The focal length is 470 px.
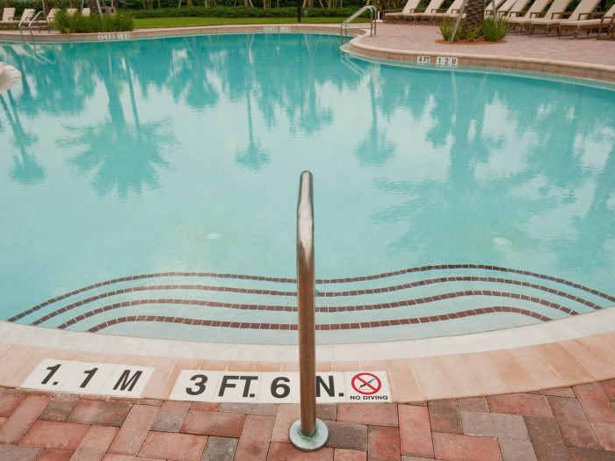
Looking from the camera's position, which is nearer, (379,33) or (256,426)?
(256,426)

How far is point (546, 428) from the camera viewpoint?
7.36 feet

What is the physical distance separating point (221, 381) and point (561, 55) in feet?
42.8

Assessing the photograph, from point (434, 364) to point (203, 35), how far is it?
2254cm

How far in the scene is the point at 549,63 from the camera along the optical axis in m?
11.4

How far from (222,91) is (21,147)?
5.11 meters

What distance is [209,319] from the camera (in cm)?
381

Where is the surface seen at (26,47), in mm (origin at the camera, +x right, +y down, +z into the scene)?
(-11778, -7664, 19477)

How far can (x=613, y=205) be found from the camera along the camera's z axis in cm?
571

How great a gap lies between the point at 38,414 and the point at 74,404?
0.55 feet

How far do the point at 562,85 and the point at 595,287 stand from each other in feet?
27.9

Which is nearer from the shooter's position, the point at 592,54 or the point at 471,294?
the point at 471,294

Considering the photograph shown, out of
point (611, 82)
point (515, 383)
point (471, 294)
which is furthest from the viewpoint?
point (611, 82)

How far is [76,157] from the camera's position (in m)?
7.58

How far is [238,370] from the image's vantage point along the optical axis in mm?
2646

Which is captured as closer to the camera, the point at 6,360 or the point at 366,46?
the point at 6,360

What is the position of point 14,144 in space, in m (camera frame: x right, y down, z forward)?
(-5.19, -1.52, 8.22)

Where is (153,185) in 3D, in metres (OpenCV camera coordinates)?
(-2.17, -0.63, 6.57)

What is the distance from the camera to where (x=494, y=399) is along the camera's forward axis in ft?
7.92

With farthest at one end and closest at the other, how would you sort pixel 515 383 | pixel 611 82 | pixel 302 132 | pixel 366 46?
pixel 366 46
pixel 611 82
pixel 302 132
pixel 515 383

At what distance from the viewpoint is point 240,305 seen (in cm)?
400

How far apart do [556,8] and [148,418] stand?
61.1 feet

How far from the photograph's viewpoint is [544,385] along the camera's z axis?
2501 millimetres
